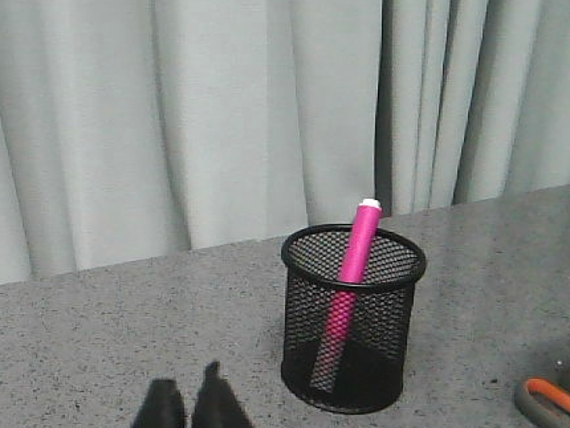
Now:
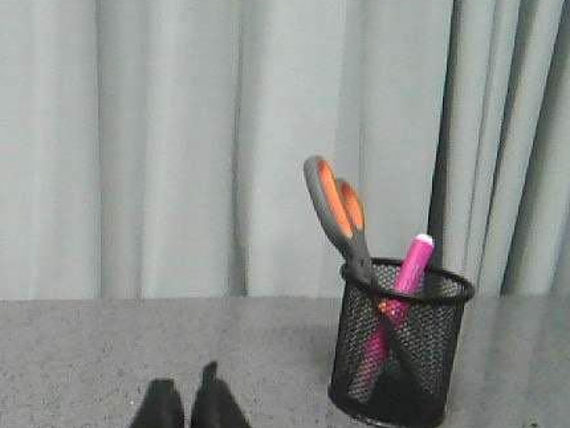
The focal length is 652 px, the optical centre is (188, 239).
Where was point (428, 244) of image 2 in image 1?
[375, 208]
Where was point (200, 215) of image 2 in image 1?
[129, 173]
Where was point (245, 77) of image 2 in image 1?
[159, 8]
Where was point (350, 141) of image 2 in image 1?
[285, 68]
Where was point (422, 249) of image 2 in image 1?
[370, 217]
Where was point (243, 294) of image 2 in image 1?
[187, 245]
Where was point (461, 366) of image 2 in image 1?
[417, 311]
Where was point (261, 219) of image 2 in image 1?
[197, 166]
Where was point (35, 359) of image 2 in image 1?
out of view
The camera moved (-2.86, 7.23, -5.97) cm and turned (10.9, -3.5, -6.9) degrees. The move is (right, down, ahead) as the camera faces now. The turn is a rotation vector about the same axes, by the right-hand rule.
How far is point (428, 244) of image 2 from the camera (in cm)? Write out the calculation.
In image 1: (375, 208)
Lens distortion: small
With the camera's turn undone = (375, 208) rotated by (-10.9, 3.5, 6.9) degrees = (416, 359)
Disparity in y = 359 - 244 = 115 px
Pixels from centre = 359 - 239 = 120 px
Depth = (focal length * move down - pixels from centre * move ahead) / disparity = (652 * 7.23 - 120 * (-5.97)) / 115 = (4713.96 - (-716.4)) / 115 = 5430.36 / 115 = 47.2 cm
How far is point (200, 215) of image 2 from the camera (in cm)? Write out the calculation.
In image 1: (129, 173)
Lens distortion: small
With the camera's turn undone = (129, 173) rotated by (-10.9, 3.5, 6.9) degrees = (170, 293)
Disparity in y = 293 - 215 = 78 px
Pixels from centre = 293 - 239 = 54 px
Depth = (focal length * move down - pixels from centre * move ahead) / disparity = (652 * 7.23 - 54 * (-5.97)) / 78 = (4713.96 - (-322.38)) / 78 = 5036.34 / 78 = 64.6 cm
